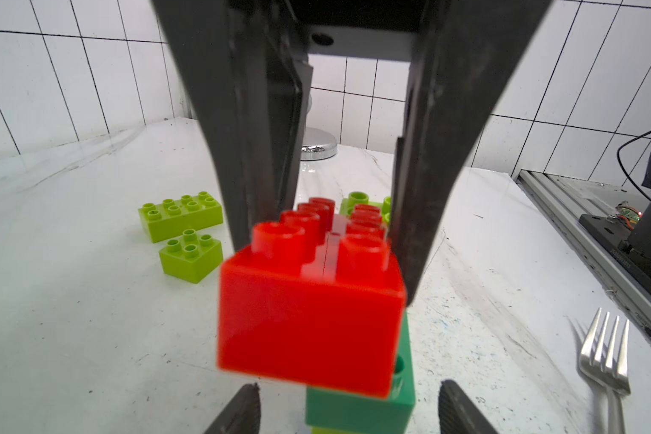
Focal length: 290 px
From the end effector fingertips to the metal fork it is nineteen centimetres.
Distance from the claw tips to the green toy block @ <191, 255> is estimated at sixteen centimetres.
